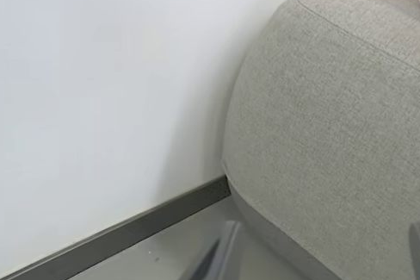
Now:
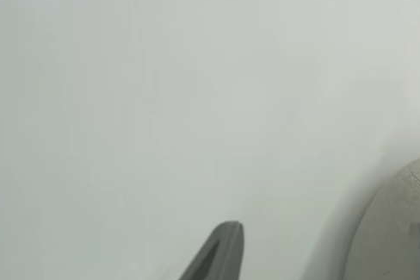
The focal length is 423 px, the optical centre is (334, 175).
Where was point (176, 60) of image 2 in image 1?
out of view
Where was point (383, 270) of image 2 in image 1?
[267, 136]
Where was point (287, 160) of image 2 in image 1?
out of view
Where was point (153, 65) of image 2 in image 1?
out of view
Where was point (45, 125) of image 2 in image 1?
out of view
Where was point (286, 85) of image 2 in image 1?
out of view
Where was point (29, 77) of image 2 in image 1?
out of view
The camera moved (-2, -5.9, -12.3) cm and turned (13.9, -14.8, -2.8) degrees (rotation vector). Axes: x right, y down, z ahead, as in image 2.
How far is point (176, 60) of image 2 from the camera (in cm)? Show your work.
In image 1: out of view, so can't triangulate
Depth ≈ 36.4 cm
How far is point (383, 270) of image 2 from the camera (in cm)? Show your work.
In image 1: (267, 136)
Lens distortion: small
Without the rotation = (267, 136) rotated by (-13.9, 14.8, 2.8) degrees = (377, 239)
Disparity in y = 239 - 270 = -31 px
Pixels from centre = 239 - 175 = 64 px
Depth = (focal length * move down - pixels from centre * move ahead) / disparity = (423 * (-5.9) - 64 * (-12.3)) / (-31) = (-2495.7 - (-787.2)) / (-31) = -1708.5 / (-31) = 55.1 cm
